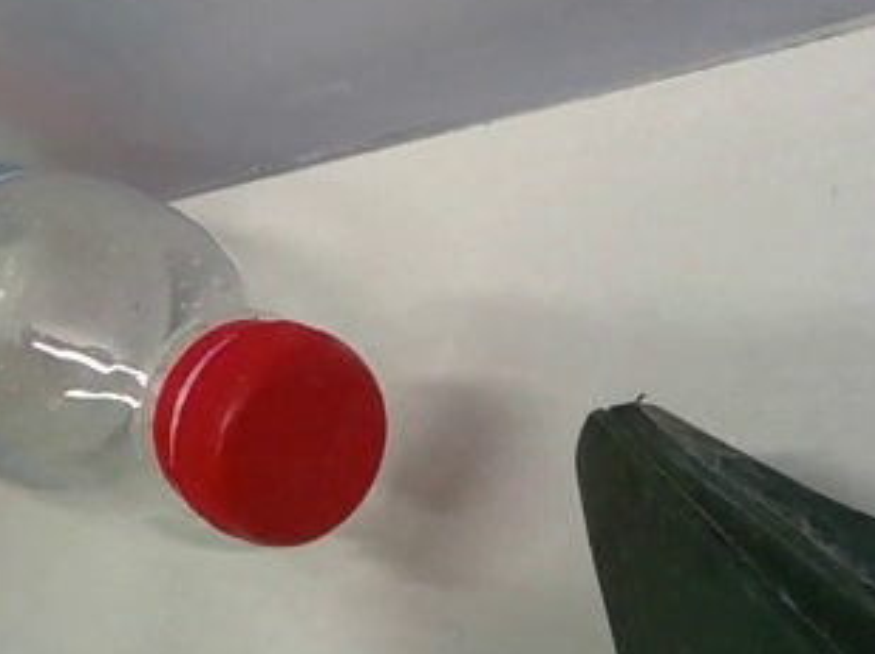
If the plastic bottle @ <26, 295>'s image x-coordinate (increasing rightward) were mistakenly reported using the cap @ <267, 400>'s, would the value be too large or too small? too large
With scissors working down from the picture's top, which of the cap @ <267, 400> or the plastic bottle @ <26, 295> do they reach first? the plastic bottle
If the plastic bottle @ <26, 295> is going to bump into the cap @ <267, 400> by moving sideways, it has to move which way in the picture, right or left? right
